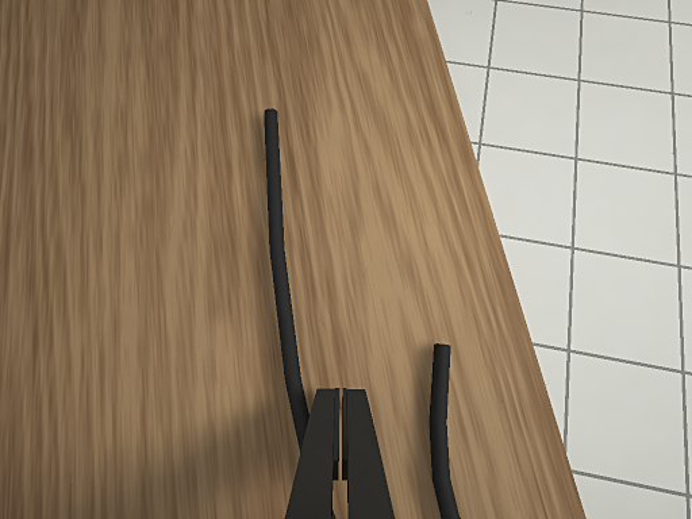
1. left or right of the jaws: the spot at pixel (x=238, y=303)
Hmm, left.
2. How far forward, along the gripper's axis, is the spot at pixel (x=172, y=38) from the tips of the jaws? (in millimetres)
About 103 millimetres.
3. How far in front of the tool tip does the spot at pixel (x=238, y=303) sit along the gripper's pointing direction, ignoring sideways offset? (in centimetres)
Something like 2.6 centimetres.
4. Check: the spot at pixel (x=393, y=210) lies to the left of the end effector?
No.
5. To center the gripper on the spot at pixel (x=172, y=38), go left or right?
Left!
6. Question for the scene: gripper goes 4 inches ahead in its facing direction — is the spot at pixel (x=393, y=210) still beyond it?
No.
